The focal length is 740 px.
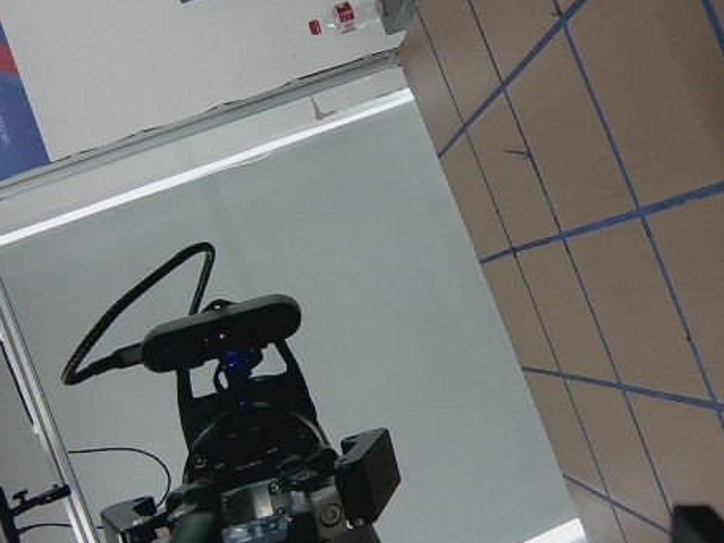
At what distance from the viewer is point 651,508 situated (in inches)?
44.54

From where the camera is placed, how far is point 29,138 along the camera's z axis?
8.528 feet

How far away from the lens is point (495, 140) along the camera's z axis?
1199mm

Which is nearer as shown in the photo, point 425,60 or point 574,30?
point 574,30

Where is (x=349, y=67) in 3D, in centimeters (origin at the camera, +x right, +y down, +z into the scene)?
(-2.6, -43.0, 154.8)

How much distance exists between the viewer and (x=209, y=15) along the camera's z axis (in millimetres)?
2656

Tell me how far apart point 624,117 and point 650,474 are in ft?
1.88

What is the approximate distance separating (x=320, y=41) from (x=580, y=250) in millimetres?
1892

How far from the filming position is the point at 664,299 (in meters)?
0.86

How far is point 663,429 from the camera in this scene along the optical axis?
0.99 meters

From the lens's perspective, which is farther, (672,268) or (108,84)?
(108,84)

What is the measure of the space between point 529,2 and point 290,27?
6.255 feet

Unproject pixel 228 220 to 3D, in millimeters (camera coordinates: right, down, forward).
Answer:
(-472, -181, 2637)

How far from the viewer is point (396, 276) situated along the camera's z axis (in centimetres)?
267.9

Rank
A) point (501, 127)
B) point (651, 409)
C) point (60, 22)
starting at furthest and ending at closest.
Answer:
1. point (60, 22)
2. point (501, 127)
3. point (651, 409)

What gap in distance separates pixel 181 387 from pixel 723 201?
527 millimetres

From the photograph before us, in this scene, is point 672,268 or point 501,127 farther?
point 501,127

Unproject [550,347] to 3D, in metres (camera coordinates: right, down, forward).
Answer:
(0.339, 0.137, 1.316)

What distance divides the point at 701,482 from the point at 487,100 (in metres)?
0.64

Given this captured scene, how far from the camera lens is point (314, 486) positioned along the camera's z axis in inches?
12.44

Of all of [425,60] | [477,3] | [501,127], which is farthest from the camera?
[425,60]

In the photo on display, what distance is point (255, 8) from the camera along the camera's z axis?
2.67 m

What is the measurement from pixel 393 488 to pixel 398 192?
2367 millimetres
